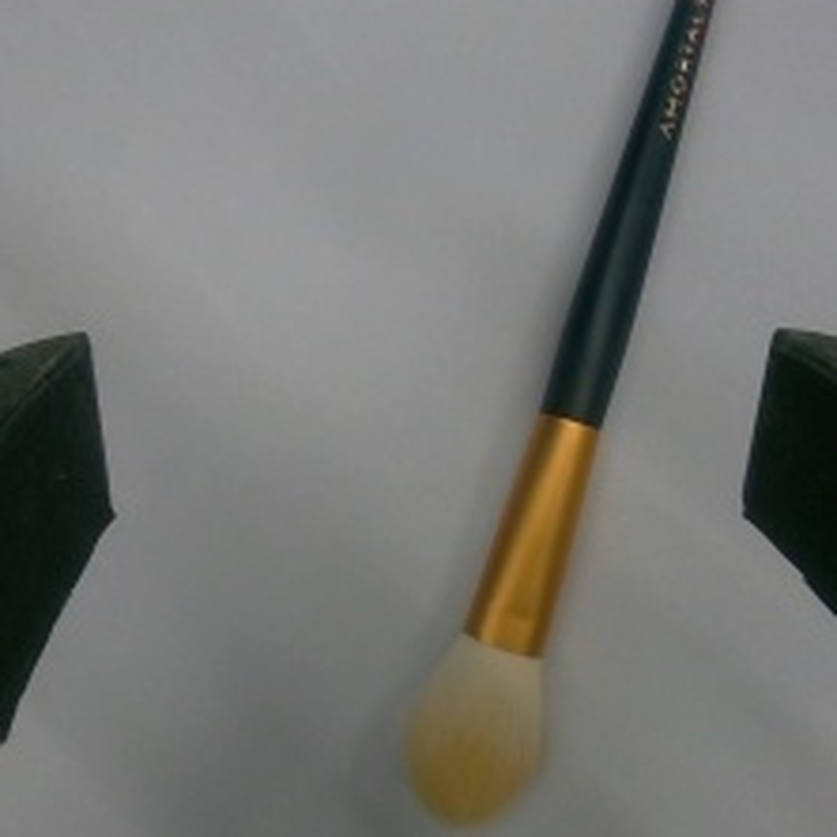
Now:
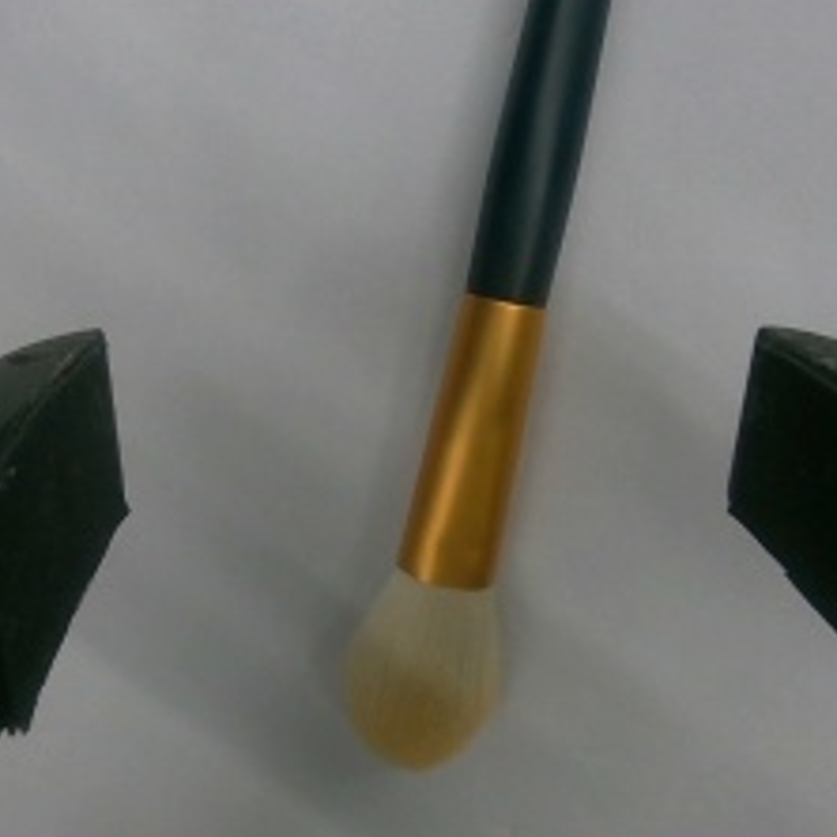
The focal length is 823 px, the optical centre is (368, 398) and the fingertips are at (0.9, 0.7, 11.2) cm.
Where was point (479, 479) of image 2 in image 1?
[540, 560]
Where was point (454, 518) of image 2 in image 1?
[516, 590]
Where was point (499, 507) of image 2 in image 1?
[555, 586]
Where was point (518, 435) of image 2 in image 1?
[575, 529]
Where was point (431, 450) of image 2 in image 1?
[501, 536]
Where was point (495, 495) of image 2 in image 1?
[552, 575]
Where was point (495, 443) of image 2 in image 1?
[556, 531]
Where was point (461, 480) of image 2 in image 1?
[525, 560]
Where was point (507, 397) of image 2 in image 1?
[570, 497]
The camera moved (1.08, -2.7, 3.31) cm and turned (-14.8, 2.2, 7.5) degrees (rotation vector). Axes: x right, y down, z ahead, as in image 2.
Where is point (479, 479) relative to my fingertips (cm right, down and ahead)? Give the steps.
Match in image 1: (540, 560)
Lens distortion: small
Without the rotation = (540, 560) rotated by (14.8, -2.2, -7.5) degrees = (511, 324)
Parallax in y = 324 − 479 = -155 px
Pixels from centre = 324 − 398 = -74 px
Depth = (focal length × move down − pixels from centre × move ahead) / parallax = (823 × (-2.7) − (-74) × 3.31) / (-155) = (-2222.1 − (-244.94)) / (-155) = -1977.16 / (-155) = 12.8 cm
Right of the camera = (x − centre x) × depth / focal length = (479 − 368) × 12.8 / 823 = 1.7 cm
Down from the camera = (y − centre y) × depth / focal length = (479 − 398) × 12.8 / 823 = 1.3 cm
From the fingertips = (right, down, depth) − fingertips = (1.7, 1.3, 12.8) − (0.9, 0.7, 11.2) = (0.8, 0.6, 1.6) cm
Would closing now pinch that exact spot? maybe
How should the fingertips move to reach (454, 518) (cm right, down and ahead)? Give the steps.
Match in image 1: (516, 590)
Lens distortion: small
Without the rotation = (516, 590) rotated by (14.8, -2.2, -7.5) degrees = (490, 356)
Parallax in y = 356 − 518 = -162 px
Pixels from centre = 356 − 398 = -42 px
Depth = (focal length × move down − pixels from centre × move ahead) / parallax = (823 × (-2.7) − (-42) × 3.31) / (-162) = (-2222.1 − (-139.02)) / (-162) = -2083.08 / (-162) = 12.9 cm
Right of the camera = (x − centre x) × depth / focal length = (454 − 368) × 12.9 / 823 = 1.3 cm
Down from the camera = (y − centre y) × depth / focal length = (518 − 398) × 12.9 / 823 = 1.9 cm
From the fingertips = (right, down, depth) − fingertips = (1.3, 1.9, 12.9) − (0.9, 0.7, 11.2) = (0.4, 1.2, 1.7) cm
Would closing now pinch that exact spot? maybe
